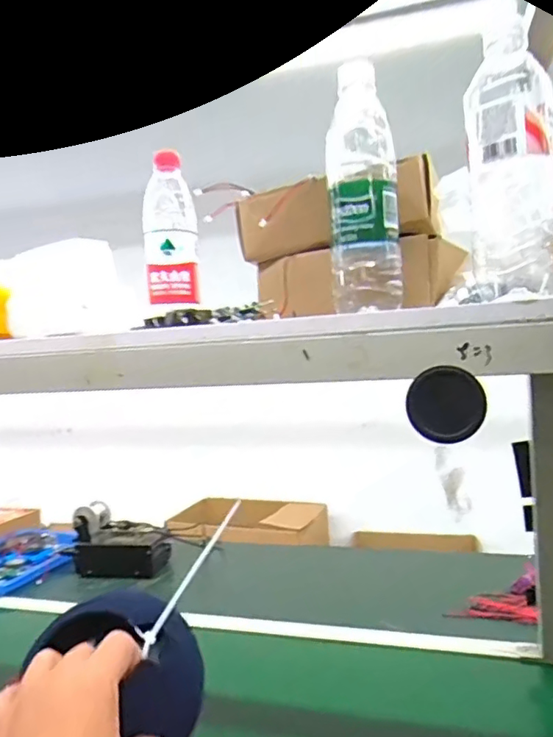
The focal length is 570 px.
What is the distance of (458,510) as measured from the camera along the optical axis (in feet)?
8.767

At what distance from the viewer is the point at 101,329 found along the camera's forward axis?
655 millimetres

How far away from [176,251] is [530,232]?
40.9 cm

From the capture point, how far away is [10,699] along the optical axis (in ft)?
1.172

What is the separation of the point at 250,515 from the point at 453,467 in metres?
0.957

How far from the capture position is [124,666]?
35.8 cm

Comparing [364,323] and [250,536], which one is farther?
[250,536]

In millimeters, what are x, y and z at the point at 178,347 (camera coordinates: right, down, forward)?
(-94, -20, 543)

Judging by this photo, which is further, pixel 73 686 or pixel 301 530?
pixel 301 530

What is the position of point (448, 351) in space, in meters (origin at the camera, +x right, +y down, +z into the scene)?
(0.141, -0.014, 0.469)

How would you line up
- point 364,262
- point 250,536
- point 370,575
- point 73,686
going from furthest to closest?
point 250,536 → point 370,575 → point 364,262 → point 73,686

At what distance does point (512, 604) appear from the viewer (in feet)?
3.343

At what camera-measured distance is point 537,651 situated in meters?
0.849

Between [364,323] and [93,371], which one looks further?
[93,371]

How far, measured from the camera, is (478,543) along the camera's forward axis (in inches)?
99.04

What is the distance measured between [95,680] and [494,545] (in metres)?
2.599

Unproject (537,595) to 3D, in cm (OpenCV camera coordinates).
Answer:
(39.9, 34.7, 87.3)

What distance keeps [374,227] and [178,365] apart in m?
0.224

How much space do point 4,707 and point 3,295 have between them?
0.395 meters

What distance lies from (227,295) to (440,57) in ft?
1.534

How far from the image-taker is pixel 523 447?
2.850 feet

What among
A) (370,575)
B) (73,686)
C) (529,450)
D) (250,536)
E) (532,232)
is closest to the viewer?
(73,686)

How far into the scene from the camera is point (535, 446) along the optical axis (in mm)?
851
